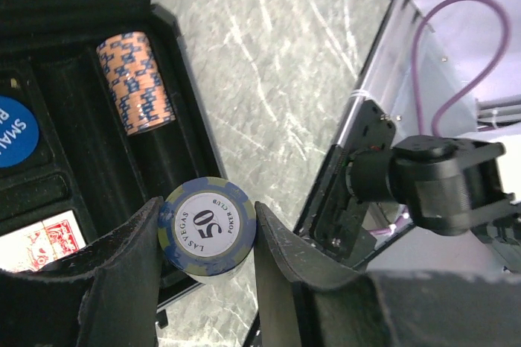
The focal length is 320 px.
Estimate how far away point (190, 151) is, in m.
0.263
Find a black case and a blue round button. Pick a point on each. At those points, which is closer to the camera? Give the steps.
Black case: pixel (4, 42), depth ≈ 19.8 cm
Blue round button: pixel (10, 146), depth ≈ 21.8 cm
Comparison: 19.8 < 21.8
Answer: black case
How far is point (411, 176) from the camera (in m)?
0.294
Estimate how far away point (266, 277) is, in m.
0.085
